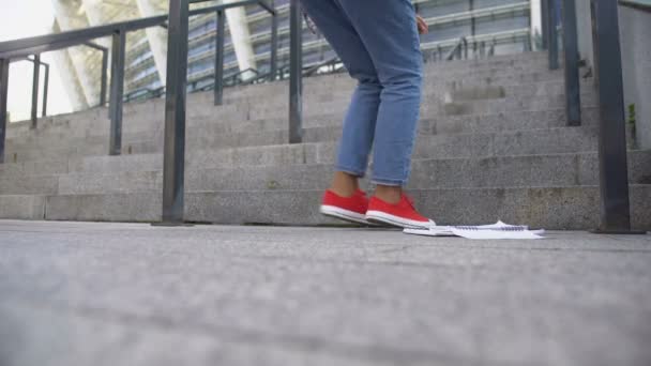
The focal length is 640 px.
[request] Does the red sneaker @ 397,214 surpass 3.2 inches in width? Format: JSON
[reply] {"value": true}
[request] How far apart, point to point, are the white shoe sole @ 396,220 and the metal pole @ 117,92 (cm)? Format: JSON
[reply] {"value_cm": 263.5}
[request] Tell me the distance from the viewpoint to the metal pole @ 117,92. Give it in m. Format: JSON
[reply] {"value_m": 4.191}
